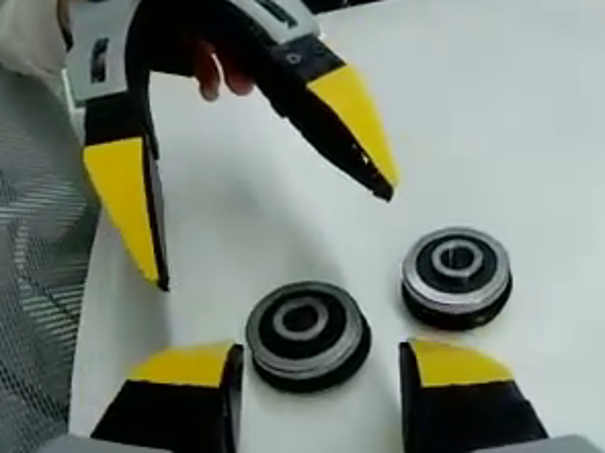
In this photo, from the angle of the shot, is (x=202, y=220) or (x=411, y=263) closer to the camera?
(x=411, y=263)

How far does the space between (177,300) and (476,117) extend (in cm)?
21.8

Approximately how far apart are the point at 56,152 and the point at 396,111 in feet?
0.84

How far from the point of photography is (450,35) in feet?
1.36

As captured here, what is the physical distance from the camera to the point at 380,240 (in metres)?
0.20

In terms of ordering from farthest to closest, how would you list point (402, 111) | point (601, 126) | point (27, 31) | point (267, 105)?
point (267, 105) → point (402, 111) → point (601, 126) → point (27, 31)

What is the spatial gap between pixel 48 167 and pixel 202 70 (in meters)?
0.15

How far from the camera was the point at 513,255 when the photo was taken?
0.575 feet

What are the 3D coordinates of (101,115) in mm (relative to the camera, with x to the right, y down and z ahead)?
(-69, -35, 133)

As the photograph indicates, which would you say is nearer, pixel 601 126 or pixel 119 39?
pixel 119 39

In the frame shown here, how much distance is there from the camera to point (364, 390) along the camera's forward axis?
5.70 inches

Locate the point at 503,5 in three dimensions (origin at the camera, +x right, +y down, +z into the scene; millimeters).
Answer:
(277, -288, 486)

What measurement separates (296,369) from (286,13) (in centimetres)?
13.3

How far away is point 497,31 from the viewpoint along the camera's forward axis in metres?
0.40

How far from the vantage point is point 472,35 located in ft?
1.32

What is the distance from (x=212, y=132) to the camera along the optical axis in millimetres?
329

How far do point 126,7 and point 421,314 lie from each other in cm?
17.0

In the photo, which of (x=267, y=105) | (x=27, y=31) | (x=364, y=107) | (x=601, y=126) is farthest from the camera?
(x=267, y=105)

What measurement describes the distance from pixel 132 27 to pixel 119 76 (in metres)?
0.03

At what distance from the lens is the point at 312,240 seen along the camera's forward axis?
0.21 m

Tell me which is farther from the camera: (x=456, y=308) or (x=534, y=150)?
(x=534, y=150)

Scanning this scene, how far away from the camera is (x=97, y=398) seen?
15.6cm

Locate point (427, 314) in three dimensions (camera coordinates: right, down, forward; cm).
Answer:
(4.5, 3.4, 15.3)
